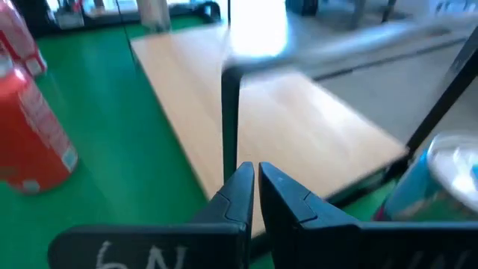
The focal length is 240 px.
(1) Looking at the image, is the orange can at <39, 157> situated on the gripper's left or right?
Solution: Left!
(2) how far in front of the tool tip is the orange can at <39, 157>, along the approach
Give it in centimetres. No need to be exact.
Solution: Roughly 10 centimetres ahead of the tips.
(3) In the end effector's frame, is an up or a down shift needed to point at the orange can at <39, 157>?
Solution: Shift down.
